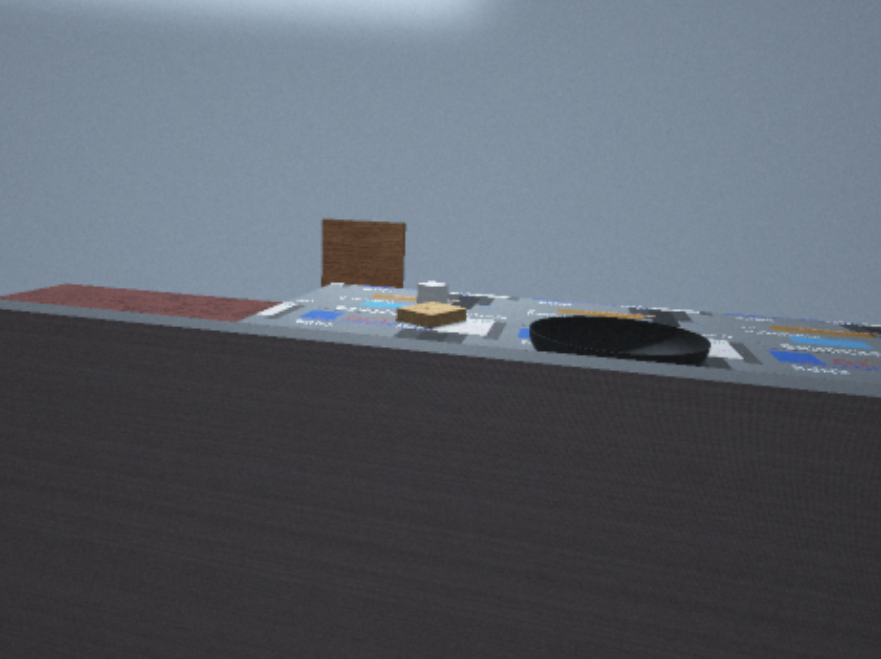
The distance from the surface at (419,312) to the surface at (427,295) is 5.4 inches.
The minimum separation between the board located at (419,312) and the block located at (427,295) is 1.8 inches.
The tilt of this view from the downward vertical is 78 degrees.
